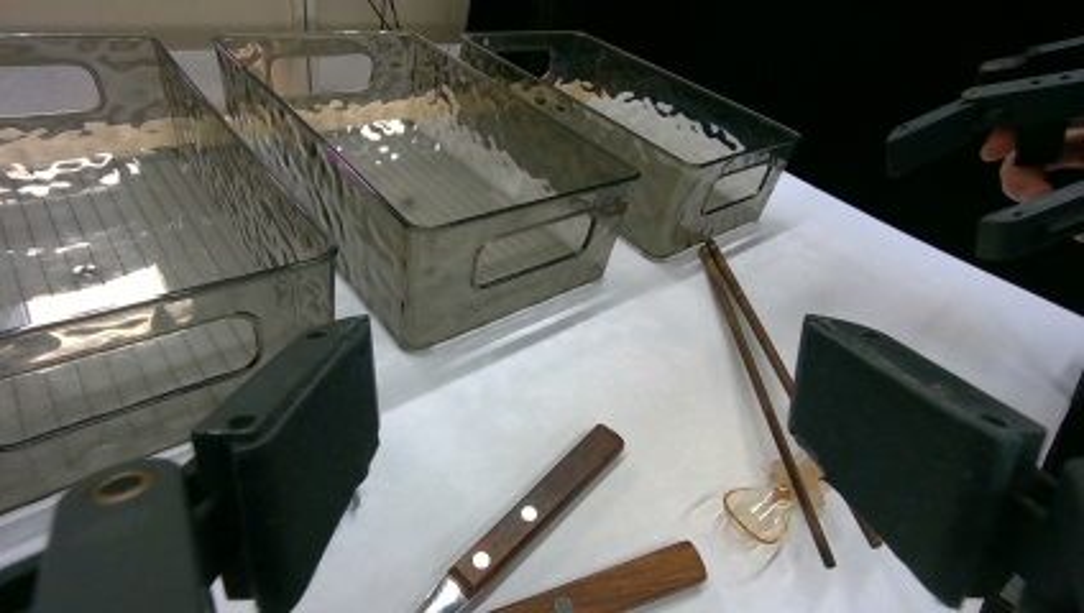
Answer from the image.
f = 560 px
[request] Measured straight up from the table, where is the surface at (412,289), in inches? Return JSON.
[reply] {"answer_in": 1.7}
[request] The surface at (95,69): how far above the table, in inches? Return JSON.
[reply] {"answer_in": 2.2}
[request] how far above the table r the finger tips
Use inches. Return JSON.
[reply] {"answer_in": 5.2}
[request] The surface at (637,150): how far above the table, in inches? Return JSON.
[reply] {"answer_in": 2.7}
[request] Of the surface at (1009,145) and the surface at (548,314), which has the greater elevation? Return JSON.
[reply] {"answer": "surface at (1009,145)"}
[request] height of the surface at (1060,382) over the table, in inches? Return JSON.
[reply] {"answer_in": 0.0}
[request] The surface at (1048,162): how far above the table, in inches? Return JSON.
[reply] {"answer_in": 5.5}
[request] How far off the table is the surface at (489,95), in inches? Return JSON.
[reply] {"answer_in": 2.6}
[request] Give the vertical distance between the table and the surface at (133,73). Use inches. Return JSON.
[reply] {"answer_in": 2.1}
